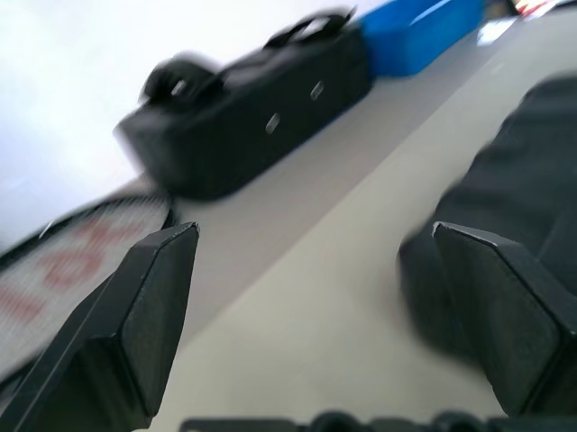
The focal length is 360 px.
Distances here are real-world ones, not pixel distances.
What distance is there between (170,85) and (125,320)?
382 mm

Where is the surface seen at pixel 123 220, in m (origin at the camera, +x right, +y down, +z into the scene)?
(-0.196, 0.003, 0.423)

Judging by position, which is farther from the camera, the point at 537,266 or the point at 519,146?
the point at 519,146

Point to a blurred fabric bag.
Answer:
[247, 112]

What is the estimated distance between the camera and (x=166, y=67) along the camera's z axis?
1.324 ft

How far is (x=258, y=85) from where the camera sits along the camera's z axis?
400 millimetres

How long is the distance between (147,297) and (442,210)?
21.6 cm

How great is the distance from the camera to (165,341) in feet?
0.25

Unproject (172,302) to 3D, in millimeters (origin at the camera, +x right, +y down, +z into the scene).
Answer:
(-26, 19, 80)

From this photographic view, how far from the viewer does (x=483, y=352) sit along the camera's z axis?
80 millimetres

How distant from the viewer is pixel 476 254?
0.08 meters

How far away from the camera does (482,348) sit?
3.17 inches

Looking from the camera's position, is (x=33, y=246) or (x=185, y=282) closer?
(x=185, y=282)

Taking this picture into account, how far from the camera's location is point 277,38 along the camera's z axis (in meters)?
0.54

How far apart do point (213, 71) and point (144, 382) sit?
0.38 meters

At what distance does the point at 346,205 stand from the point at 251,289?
0.371 ft

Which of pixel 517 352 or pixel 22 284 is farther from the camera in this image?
pixel 22 284

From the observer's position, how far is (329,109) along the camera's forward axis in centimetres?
49.1
